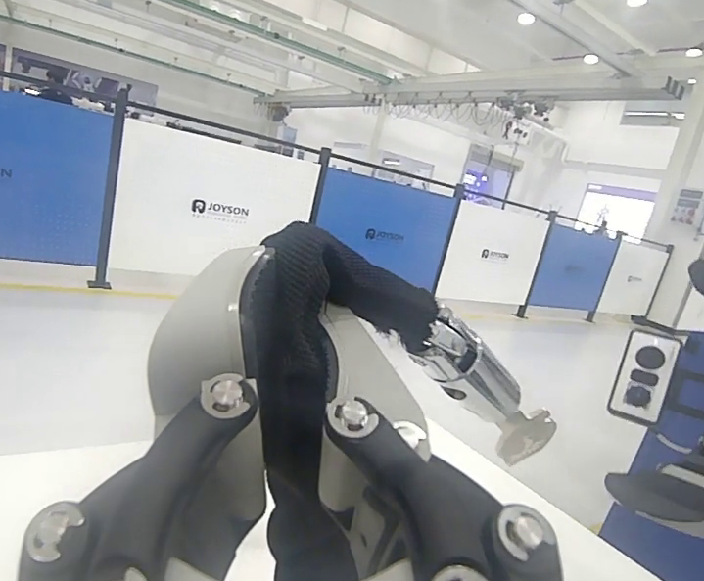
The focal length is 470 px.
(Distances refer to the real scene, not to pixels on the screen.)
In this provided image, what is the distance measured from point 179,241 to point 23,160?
40.82 inches

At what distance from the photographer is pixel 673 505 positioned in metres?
0.244

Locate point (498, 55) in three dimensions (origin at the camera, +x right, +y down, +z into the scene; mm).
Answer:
(1990, -3195, 6584)

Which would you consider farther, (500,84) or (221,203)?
(500,84)

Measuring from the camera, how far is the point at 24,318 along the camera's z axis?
2134 millimetres

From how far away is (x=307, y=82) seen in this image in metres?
6.204

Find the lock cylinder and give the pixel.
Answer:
[481,382]

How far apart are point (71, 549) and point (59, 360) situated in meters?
2.218

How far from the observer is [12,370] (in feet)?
5.564

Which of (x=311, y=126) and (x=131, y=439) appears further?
(x=311, y=126)

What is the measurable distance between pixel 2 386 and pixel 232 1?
577.7 cm

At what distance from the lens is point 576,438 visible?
8.642ft

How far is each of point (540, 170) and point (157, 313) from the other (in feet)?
18.601

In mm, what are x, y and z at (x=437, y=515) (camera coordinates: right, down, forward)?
(13, 35, 75)

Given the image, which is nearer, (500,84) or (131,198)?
(131,198)

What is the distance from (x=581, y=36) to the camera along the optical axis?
534.9cm

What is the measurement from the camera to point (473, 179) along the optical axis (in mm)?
6504

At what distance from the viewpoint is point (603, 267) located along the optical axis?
5109mm
